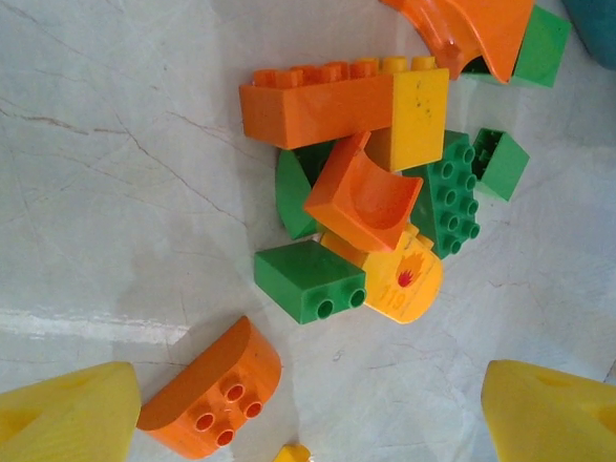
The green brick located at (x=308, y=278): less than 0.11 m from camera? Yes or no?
no
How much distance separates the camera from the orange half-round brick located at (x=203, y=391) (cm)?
16.7 cm
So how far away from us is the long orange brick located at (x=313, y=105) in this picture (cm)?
13.5 cm
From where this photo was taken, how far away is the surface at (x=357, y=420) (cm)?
27.0 cm
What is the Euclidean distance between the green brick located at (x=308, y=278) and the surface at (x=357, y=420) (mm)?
156 mm
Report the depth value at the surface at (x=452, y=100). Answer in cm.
22.0 cm
